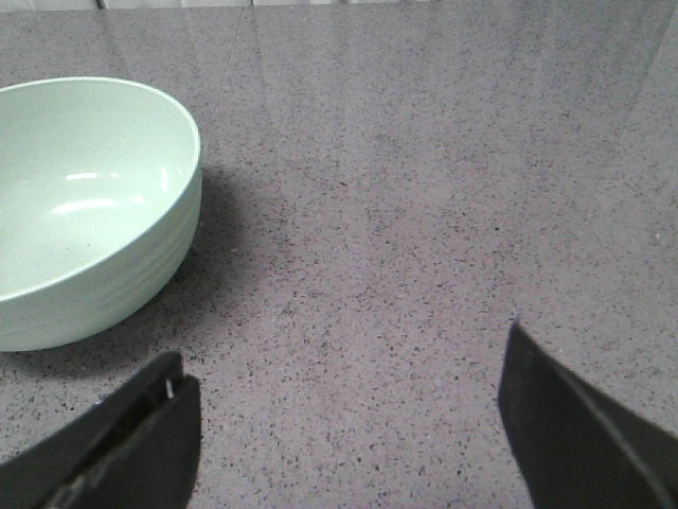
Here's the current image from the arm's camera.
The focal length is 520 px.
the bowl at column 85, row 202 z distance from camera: 392mm
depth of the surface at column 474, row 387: 300mm
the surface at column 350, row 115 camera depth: 496mm
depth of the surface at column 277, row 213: 404mm
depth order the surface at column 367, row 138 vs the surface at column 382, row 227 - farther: The surface at column 367, row 138
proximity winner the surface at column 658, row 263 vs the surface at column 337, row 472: The surface at column 337, row 472
